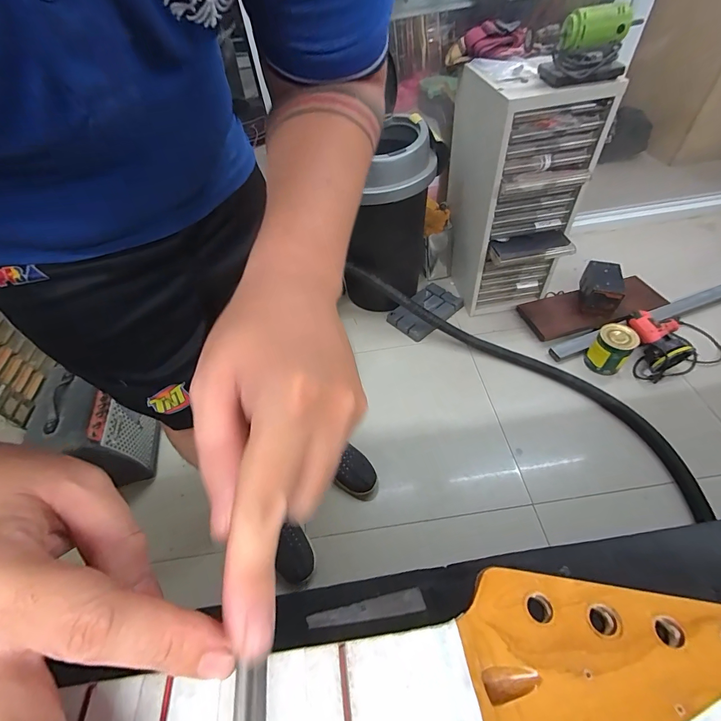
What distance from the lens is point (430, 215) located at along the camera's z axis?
134.8 centimetres

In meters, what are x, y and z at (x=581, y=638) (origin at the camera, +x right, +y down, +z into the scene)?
(0.088, 0.111, 0.142)

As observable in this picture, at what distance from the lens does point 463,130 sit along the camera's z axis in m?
1.122

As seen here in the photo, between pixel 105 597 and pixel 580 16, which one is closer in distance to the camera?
pixel 105 597

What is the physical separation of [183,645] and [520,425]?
1118 mm

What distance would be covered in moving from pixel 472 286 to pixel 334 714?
129.8cm

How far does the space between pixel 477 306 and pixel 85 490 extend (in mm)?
1341

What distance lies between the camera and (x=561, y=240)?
3.651 feet

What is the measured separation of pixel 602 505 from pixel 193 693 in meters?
1.112

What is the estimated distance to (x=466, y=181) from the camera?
1184 mm

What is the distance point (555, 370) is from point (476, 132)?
78.6 cm

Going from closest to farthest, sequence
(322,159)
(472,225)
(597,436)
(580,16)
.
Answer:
(322,159) < (580,16) < (597,436) < (472,225)

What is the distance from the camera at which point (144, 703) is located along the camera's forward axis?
0.433ft

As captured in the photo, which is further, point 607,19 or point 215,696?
point 607,19

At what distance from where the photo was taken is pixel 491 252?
1114 mm

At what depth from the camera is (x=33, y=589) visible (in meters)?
0.116

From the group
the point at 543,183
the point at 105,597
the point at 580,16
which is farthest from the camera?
the point at 543,183

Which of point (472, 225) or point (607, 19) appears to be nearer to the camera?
point (607, 19)

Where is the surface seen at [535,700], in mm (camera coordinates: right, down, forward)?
(65, 126, 132)

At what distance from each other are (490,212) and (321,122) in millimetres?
892

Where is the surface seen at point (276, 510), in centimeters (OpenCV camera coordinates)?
(-3.4, 6.0, 14.3)

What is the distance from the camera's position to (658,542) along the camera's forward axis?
0.214 m

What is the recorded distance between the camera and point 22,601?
0.114m
